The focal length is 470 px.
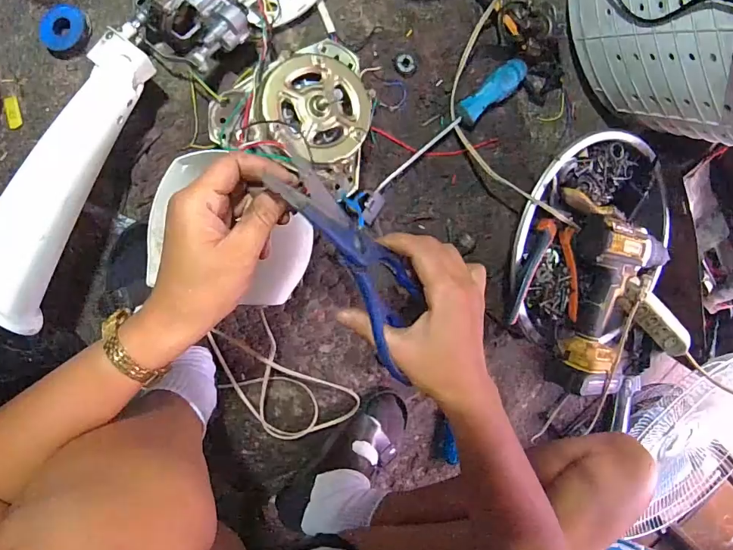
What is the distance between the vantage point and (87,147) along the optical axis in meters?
0.336

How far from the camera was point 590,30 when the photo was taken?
467 millimetres

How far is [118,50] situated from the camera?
0.348 meters

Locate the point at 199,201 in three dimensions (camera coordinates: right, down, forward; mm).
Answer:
(-97, -43, 258)

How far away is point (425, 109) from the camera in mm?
525

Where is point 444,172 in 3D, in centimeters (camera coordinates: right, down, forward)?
(9.9, -12.3, 56.3)

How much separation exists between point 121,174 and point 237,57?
189mm

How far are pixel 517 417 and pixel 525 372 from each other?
0.095 meters

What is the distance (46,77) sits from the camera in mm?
401

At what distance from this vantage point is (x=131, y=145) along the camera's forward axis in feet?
1.508

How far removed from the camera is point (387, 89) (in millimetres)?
504

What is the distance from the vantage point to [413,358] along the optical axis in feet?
1.106

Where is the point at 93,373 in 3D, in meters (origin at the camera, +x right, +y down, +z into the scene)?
(-0.173, 0.068, 0.262)

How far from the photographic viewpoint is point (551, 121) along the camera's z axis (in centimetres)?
58.3

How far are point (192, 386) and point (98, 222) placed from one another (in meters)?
0.228
